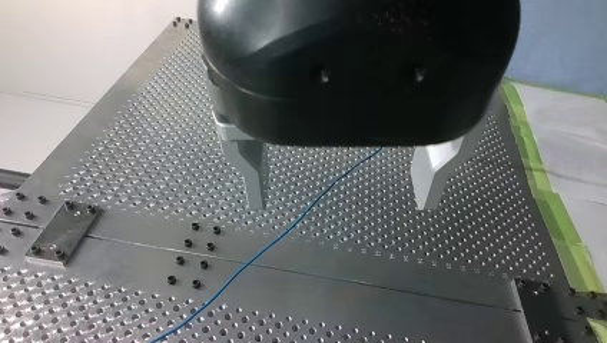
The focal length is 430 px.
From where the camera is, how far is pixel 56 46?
1.74 m

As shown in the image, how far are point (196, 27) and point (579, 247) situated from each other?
937 millimetres

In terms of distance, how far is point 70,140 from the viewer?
0.70 m

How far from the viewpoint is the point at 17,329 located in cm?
46.3

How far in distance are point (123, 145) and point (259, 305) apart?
0.37m

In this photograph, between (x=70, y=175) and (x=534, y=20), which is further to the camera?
(x=534, y=20)

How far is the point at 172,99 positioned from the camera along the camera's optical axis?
82.9 cm

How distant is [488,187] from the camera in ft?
2.47

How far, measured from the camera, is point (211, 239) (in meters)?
0.59

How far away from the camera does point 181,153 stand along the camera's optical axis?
2.339 feet

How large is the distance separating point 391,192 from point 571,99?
65.2 cm

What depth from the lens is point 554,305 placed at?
578mm

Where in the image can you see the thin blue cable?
(287, 232)

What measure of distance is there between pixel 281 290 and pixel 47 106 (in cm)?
182.8

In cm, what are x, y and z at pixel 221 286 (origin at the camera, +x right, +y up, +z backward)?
(-10.7, -12.5, -53.5)

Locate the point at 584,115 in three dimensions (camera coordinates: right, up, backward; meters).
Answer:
(0.642, 0.163, -1.014)

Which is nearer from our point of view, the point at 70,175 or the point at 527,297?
the point at 527,297

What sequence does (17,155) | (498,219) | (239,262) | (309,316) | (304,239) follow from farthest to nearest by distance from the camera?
(17,155) → (498,219) → (304,239) → (239,262) → (309,316)
